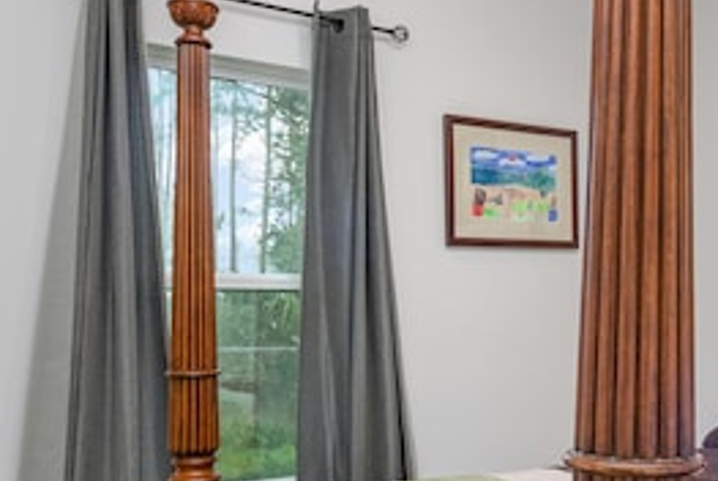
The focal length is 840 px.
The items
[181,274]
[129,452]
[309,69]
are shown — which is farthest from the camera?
[309,69]

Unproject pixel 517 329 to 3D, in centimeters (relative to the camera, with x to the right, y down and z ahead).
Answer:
(67, 37, 347)

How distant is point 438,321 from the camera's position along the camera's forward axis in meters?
3.32

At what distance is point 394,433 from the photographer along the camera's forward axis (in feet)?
9.90

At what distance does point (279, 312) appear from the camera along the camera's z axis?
3142mm

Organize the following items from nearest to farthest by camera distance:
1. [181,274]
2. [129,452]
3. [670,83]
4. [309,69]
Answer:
[670,83] → [181,274] → [129,452] → [309,69]

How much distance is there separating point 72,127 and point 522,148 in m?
1.71

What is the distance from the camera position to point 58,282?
8.81 feet

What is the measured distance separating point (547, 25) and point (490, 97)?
46 cm

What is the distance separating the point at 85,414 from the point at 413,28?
1842 millimetres

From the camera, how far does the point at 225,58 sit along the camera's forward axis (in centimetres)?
310

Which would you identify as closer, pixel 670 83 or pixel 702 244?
pixel 670 83

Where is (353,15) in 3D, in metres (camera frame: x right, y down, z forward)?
(0.01, -0.79, 3.16)

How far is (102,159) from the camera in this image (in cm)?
273

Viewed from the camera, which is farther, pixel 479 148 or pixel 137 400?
pixel 479 148

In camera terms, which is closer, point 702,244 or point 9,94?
point 9,94

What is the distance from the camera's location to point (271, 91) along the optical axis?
10.5 feet

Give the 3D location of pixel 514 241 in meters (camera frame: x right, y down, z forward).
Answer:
(0.66, 0.01, 3.49)

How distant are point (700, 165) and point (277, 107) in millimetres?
1824

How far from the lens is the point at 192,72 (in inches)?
86.5

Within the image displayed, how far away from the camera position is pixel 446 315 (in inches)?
132

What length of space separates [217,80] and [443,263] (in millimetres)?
1051

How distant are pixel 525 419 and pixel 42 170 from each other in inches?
78.5
